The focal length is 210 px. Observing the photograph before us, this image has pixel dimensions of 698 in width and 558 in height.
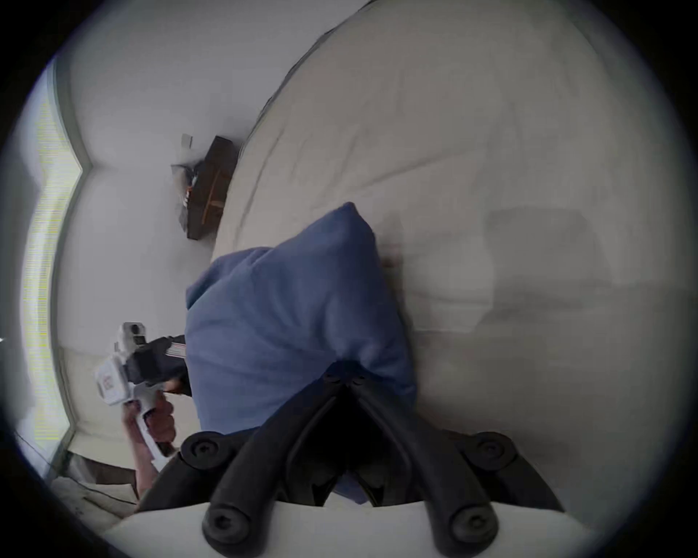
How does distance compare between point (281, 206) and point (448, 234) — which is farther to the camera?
point (281, 206)

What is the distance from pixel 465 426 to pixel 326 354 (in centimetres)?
7.9

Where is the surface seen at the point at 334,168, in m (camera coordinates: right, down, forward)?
(-0.012, -0.094, 0.157)

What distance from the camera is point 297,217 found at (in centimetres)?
19.0

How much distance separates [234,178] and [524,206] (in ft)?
3.71

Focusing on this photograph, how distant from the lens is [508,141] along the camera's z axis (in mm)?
61

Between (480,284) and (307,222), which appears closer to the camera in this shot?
(480,284)

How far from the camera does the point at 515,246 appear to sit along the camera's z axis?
2.39 inches

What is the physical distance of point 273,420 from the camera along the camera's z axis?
0.196ft

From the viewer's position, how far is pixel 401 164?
107 mm

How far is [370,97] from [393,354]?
0.21m

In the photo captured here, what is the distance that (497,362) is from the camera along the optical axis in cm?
6.3

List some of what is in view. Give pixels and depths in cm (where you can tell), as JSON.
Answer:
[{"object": "dark wooden bedside stand", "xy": [209, 189], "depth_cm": 111.4}, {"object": "bright window", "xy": [49, 264]}, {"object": "blue cloth", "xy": [286, 310]}]

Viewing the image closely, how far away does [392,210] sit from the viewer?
108 mm

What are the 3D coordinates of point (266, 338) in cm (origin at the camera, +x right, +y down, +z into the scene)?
(-5.1, 3.6, 11.9)

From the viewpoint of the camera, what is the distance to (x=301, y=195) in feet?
0.64

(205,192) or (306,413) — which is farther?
(205,192)

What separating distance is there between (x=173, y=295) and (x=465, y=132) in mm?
2399
